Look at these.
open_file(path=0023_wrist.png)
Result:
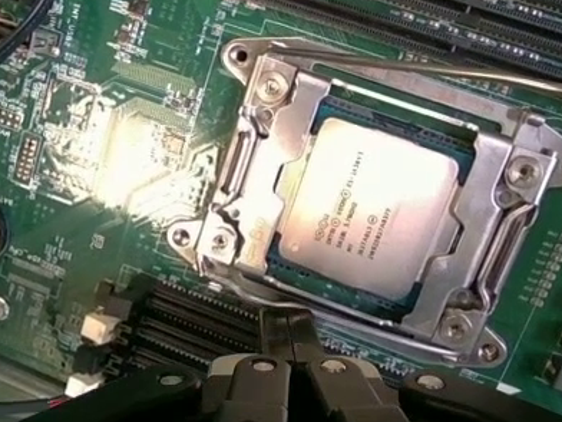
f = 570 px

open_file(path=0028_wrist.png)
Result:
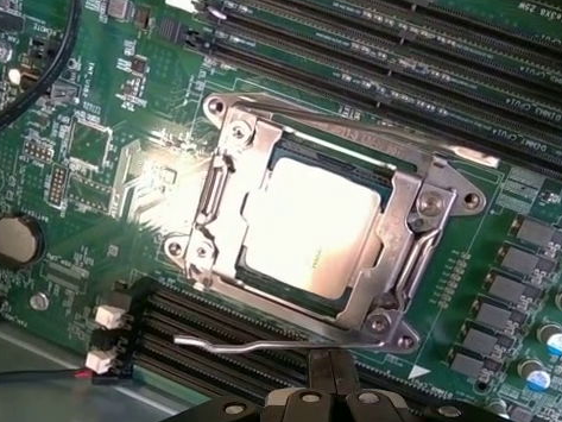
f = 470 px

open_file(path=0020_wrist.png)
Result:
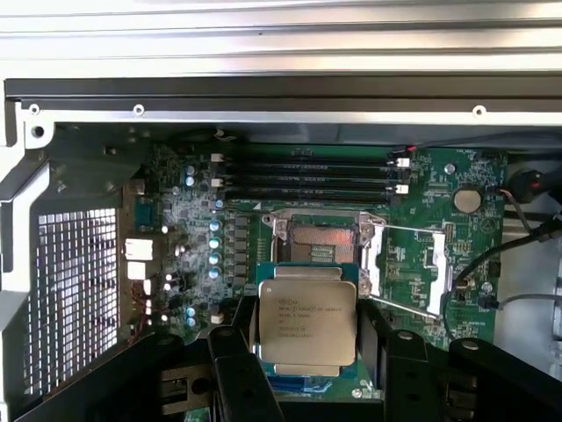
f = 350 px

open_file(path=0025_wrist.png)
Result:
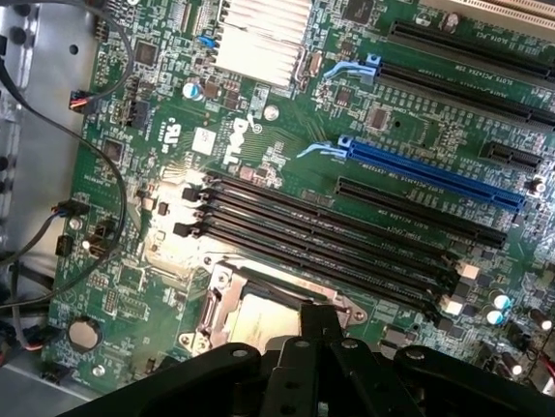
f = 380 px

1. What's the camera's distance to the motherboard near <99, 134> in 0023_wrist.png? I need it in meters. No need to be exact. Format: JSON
{"answer_m": 0.17}
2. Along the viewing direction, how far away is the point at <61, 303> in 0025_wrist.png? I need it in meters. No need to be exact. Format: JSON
{"answer_m": 0.25}
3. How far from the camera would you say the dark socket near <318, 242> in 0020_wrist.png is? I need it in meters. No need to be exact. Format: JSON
{"answer_m": 0.29}
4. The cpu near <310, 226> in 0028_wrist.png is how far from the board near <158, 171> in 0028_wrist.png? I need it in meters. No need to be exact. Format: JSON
{"answer_m": 0.06}
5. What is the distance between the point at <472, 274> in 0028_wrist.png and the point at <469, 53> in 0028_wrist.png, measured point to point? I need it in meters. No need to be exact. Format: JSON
{"answer_m": 0.07}
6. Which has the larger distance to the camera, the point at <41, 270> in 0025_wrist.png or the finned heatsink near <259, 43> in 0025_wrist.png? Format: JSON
{"answer": "point at <41, 270> in 0025_wrist.png"}
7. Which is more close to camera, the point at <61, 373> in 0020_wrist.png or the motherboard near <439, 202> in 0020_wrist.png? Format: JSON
{"answer": "point at <61, 373> in 0020_wrist.png"}
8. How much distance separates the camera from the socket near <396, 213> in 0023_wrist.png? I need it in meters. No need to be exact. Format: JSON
{"answer_m": 0.15}
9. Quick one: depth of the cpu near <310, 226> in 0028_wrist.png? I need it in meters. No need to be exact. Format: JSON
{"answer_m": 0.16}
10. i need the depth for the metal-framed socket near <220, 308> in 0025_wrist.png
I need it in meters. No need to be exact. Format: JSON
{"answer_m": 0.22}
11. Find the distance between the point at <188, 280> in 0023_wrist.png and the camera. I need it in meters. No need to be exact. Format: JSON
{"answer_m": 0.17}
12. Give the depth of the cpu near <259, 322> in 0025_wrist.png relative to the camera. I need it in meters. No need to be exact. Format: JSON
{"answer_m": 0.22}
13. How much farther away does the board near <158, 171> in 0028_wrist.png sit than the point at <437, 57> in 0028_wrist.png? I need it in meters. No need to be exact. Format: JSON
{"answer_m": 0.03}
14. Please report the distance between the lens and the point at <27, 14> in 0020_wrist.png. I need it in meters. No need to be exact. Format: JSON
{"answer_m": 0.15}
